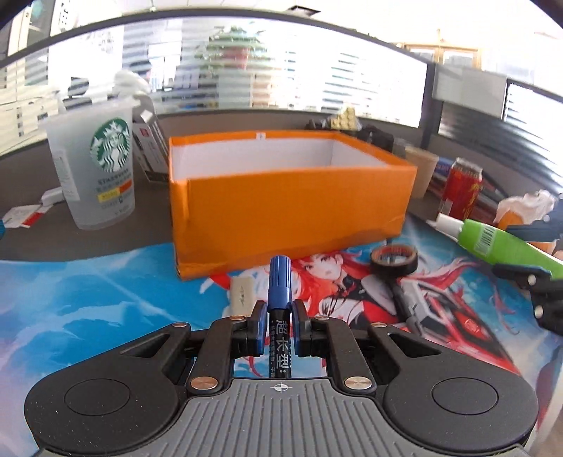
The Euclidean distance from the printed desk mat at (88, 298) to the point at (444, 46) measures 5135 millimeters.
In camera coordinates, the printed desk mat at (88, 298) has a depth of 206 millimeters.
The coffee cup at (93, 165) lies at roughly 263 millimeters from the camera.
The point at (442, 90) is farther from the camera than the point at (448, 435) by 518 millimeters.
Ranking the point at (467, 340) and the point at (174, 356) by depth, the farther comes out as the point at (467, 340).
Between the point at (324, 286) and the point at (208, 49), the object deeper in the scene is the point at (208, 49).
